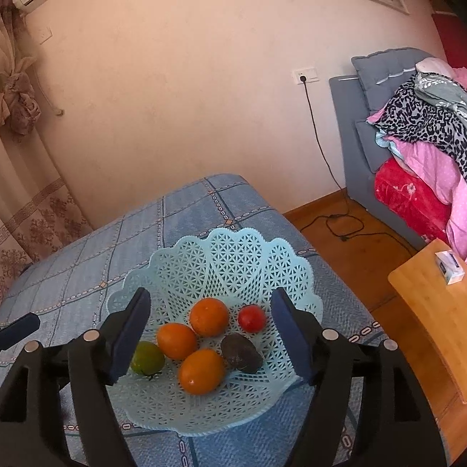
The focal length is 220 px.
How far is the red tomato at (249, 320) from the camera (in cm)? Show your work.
Real size ≈ 2.6 cm
Opposite edges: (241, 329), (262, 309)
Size in the image = √((262 − 241)² + (329 − 309)²) = 29 px
Depth = focal length × real size / size in the image = 220 × 2.6 / 29 = 19.7 cm
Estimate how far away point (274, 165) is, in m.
1.242
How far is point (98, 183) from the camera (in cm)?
113.2
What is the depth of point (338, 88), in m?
0.949
